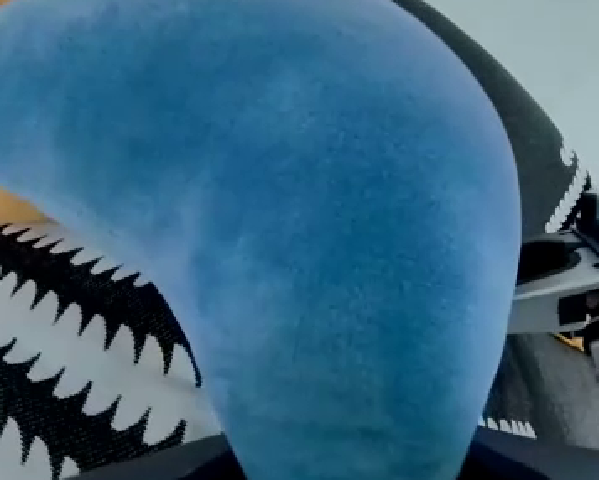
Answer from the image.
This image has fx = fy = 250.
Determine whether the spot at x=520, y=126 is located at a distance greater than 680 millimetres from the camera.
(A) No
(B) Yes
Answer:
A
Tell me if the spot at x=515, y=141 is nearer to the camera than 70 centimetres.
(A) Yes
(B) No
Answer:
A
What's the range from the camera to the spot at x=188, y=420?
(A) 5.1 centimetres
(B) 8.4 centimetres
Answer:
B
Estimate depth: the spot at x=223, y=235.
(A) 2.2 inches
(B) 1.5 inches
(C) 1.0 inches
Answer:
A
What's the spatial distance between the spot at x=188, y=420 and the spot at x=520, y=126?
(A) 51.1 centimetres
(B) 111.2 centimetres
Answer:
A
